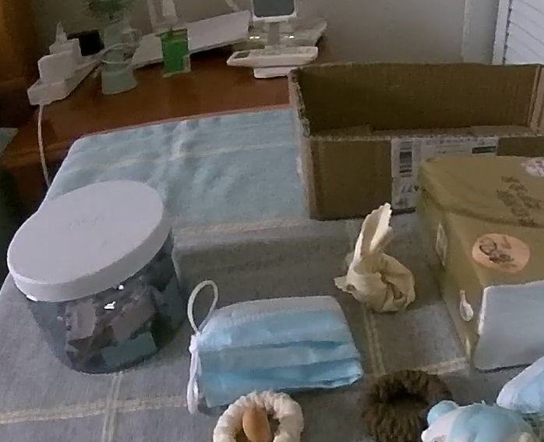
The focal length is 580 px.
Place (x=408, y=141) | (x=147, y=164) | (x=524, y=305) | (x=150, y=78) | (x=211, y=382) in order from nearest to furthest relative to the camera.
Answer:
(x=524, y=305)
(x=211, y=382)
(x=408, y=141)
(x=147, y=164)
(x=150, y=78)

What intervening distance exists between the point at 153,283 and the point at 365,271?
0.12m

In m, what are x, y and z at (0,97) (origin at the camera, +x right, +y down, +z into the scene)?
(-0.464, -0.222, 0.895)

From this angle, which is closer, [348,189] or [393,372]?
[393,372]

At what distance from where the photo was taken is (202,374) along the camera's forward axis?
11.15 inches

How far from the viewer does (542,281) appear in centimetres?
25.5

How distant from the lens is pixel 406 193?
40.6 cm

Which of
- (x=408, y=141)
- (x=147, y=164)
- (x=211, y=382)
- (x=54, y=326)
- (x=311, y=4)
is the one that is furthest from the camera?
(x=311, y=4)

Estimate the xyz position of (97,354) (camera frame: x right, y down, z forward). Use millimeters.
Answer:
(-102, 72, 318)

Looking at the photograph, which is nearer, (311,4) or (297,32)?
(297,32)

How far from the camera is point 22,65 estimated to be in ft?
2.92

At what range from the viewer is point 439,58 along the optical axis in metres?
1.11

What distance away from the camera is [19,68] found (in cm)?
88.3

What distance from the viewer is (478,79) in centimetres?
48.9

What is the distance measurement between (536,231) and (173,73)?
0.74 m

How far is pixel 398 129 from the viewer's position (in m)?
0.52

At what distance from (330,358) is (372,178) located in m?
0.16

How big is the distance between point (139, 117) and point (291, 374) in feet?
1.92

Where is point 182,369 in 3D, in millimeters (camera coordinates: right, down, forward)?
(-52, 81, 318)

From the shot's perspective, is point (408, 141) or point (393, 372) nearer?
point (393, 372)

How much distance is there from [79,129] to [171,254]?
1.707 ft

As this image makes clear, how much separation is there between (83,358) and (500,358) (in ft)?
0.77

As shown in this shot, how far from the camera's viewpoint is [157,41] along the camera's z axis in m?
1.01
